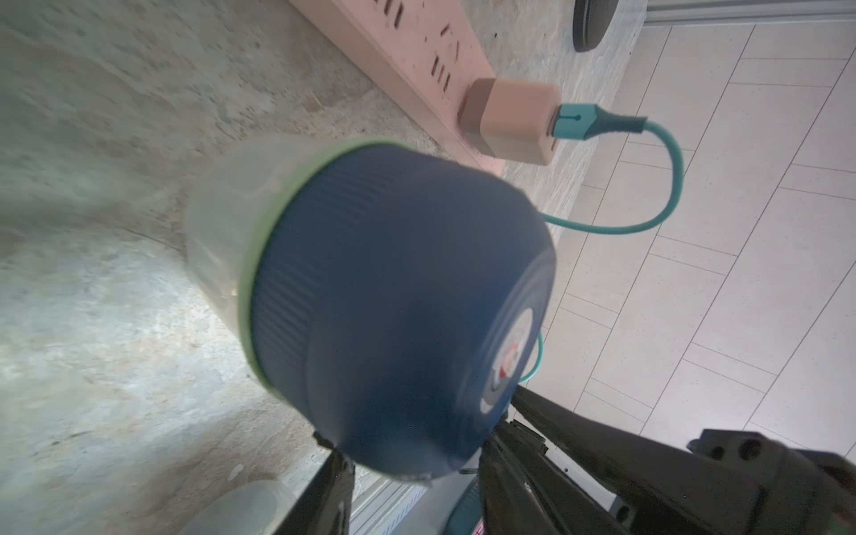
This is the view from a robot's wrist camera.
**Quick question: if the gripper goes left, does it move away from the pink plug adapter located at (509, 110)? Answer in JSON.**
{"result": true}

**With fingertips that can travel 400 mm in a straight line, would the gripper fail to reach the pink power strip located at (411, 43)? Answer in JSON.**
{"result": false}

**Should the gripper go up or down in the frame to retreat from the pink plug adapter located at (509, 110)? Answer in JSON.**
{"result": "down"}

